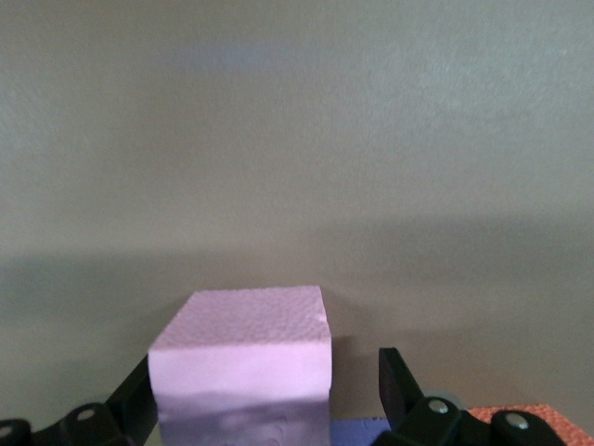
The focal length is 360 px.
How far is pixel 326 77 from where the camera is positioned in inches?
6.40

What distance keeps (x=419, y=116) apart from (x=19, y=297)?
0.21 m

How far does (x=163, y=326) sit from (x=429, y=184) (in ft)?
0.48

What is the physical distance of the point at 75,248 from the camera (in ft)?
0.56

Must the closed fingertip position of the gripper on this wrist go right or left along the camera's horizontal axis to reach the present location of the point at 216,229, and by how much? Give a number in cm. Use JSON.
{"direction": "left", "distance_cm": 2.8}

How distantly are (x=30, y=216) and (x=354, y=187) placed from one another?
0.15 m

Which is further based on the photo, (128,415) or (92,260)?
(92,260)

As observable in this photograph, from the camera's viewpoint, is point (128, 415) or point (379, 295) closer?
point (128, 415)

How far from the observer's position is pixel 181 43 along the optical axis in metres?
0.16

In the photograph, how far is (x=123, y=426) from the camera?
0.361 ft

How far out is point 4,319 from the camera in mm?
175

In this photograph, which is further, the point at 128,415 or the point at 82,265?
the point at 82,265

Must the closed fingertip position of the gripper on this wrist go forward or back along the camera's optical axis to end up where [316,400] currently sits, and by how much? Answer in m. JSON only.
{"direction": "back", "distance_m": 0.050}

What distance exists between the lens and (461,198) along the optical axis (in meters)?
0.17

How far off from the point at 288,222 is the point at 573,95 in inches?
5.71

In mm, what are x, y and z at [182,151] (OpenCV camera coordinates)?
(-54, -34, 166)

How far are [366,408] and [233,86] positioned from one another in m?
0.17

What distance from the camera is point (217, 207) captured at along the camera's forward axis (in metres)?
0.17

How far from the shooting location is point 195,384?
112 millimetres

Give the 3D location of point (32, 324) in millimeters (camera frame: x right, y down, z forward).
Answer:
(-132, 50, 176)

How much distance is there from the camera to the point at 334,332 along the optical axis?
0.582ft

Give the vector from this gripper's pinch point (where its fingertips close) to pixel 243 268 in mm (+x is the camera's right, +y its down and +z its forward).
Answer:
(-16, -39, 9)

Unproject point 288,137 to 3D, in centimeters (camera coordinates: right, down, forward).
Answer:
(-0.5, -4.0, 16.5)

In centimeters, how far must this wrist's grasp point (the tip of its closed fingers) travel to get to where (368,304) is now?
5.1

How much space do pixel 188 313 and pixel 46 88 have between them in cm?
12.2
